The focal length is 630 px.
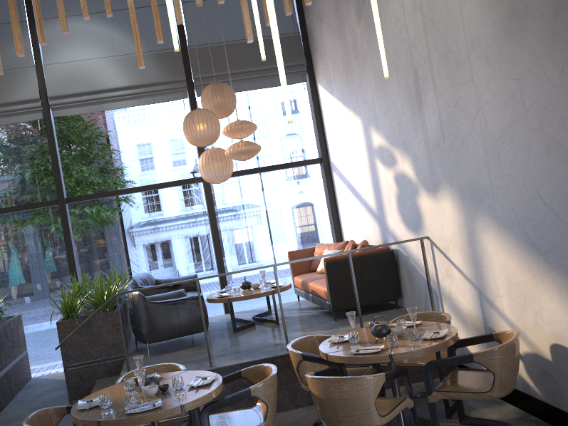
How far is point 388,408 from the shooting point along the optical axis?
4.42 meters

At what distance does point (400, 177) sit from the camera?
688cm

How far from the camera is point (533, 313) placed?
480 cm

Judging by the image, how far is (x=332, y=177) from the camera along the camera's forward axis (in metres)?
9.50

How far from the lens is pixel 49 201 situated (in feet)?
28.8

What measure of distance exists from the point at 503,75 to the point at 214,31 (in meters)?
5.56

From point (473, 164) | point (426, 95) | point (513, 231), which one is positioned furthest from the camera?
point (426, 95)

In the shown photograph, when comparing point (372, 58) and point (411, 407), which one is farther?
point (372, 58)

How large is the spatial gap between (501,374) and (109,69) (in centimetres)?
682

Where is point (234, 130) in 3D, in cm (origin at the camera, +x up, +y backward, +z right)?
(108, -816, -65)

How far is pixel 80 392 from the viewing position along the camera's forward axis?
276 inches

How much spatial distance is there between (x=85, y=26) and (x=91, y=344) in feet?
15.1

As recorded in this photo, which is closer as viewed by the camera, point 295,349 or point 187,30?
point 295,349

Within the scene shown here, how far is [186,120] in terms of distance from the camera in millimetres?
7685

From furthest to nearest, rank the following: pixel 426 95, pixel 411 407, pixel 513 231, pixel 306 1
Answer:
pixel 306 1 > pixel 426 95 > pixel 513 231 > pixel 411 407

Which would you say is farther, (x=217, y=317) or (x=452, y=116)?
(x=217, y=317)

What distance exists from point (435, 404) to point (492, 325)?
1182mm

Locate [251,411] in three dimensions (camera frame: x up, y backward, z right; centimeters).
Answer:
(-152, -484, -25)

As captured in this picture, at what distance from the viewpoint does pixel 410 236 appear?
6885 mm

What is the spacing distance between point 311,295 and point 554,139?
4.51 meters

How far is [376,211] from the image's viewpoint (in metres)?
7.83

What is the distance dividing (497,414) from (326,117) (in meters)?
5.21

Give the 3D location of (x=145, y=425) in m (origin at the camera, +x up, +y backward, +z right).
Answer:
(-1.65, -4.88, -1.07)
